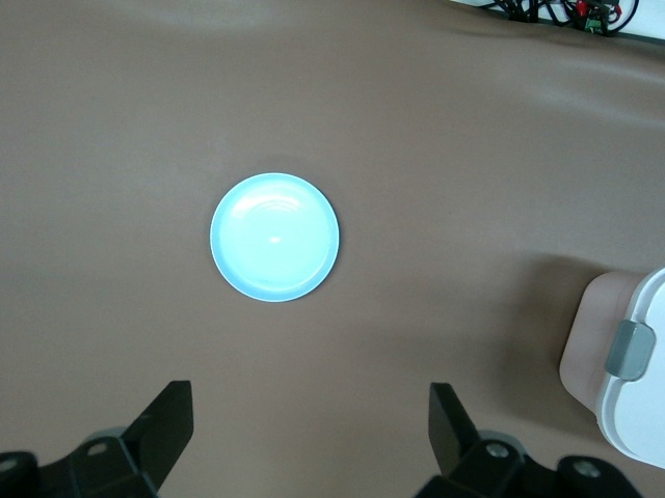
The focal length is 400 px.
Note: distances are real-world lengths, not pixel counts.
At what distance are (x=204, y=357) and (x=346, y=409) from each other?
0.753 ft

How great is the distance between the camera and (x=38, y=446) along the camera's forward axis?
0.61 metres

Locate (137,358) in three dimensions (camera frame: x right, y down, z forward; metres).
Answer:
(-0.301, 0.160, 0.608)

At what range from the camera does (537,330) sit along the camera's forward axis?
0.60 metres

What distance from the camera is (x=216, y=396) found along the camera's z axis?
61.0 cm

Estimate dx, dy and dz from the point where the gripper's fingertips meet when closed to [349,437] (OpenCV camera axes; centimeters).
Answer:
(3.1, 21.9, 44.8)

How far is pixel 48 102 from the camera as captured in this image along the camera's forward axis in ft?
1.93

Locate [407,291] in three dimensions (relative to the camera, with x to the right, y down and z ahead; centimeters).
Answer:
(10.7, 5.6, 60.2)

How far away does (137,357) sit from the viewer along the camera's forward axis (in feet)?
1.99

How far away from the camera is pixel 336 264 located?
0.60 meters

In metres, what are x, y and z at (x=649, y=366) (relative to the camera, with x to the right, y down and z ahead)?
(0.352, 0.127, 0.447)

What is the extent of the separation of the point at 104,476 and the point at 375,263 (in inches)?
20.53

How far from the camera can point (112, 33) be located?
584 mm

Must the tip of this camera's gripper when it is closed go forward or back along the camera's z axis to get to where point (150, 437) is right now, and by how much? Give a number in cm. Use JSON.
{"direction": "back", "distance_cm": 4.7}

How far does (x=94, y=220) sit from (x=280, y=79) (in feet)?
1.14

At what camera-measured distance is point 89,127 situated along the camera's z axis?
0.59 metres

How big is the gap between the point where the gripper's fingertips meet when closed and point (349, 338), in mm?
447

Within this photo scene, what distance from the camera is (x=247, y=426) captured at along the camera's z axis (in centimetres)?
61.2

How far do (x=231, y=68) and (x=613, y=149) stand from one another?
576 mm

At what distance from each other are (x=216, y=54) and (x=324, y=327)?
433 mm

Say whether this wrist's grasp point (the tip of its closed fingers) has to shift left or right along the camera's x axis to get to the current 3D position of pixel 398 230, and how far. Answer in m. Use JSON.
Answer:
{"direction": "right", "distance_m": 0.103}

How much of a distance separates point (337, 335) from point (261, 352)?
0.12 metres
